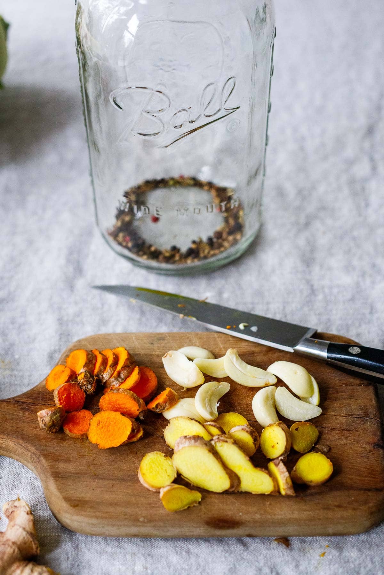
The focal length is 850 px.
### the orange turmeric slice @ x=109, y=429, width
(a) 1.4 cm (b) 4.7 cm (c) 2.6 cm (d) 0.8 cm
(c) 2.6 cm

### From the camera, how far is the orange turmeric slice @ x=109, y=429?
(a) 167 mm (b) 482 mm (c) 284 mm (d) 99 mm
(b) 482 mm

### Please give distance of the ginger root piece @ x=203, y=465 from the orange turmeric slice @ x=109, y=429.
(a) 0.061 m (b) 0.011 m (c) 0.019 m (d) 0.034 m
(a) 0.061 m

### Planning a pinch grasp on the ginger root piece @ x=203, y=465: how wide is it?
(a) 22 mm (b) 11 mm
(a) 22 mm

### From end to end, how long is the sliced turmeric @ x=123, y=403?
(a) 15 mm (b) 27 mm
(b) 27 mm

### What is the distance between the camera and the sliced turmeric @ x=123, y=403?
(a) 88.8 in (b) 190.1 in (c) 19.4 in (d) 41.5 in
(c) 19.4 in

